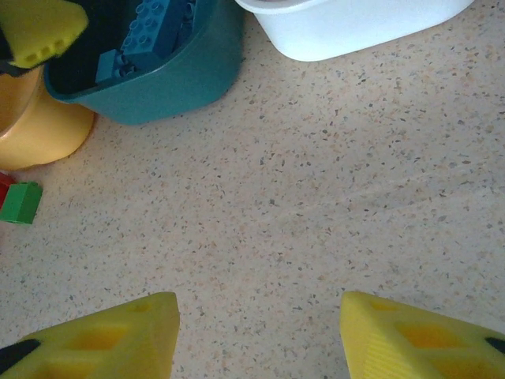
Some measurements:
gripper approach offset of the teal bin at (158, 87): 6 in
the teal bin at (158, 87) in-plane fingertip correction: 3 in to the left, 2 in up
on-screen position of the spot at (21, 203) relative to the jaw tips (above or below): above
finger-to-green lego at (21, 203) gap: 12 in
